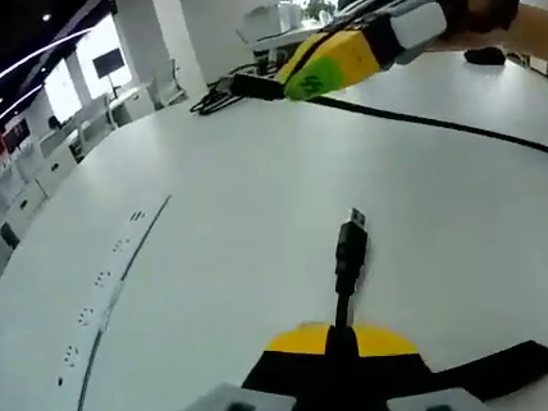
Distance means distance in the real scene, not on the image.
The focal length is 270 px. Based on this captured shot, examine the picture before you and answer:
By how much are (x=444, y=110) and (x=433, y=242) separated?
19.7 cm

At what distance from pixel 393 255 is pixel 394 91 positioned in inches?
10.90

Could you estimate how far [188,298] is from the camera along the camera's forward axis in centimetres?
17.4

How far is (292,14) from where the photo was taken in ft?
6.25

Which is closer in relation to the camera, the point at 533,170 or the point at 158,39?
the point at 533,170

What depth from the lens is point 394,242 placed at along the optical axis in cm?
15.2

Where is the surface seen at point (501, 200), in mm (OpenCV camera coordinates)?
(156, -2, 139)

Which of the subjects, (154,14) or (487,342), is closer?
(487,342)

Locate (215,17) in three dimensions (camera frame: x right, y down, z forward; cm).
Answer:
(-119.7, -314.8, 375.6)

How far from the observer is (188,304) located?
170mm

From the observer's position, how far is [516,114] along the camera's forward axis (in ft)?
0.66

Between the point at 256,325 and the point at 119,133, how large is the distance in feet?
2.65

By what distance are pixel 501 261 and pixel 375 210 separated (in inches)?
3.63

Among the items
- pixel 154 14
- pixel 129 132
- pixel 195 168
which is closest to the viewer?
pixel 195 168

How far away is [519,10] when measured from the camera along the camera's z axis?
0.11 meters

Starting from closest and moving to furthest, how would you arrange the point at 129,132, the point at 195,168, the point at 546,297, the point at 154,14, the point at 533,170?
the point at 546,297 → the point at 533,170 → the point at 195,168 → the point at 129,132 → the point at 154,14

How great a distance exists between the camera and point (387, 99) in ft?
1.02

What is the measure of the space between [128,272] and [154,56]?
4.09 m

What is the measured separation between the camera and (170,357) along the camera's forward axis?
0.14m

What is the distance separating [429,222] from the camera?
0.500ft

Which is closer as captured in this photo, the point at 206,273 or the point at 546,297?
the point at 546,297

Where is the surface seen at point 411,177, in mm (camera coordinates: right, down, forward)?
(105, -22, 188)

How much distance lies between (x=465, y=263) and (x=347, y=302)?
0.07 m
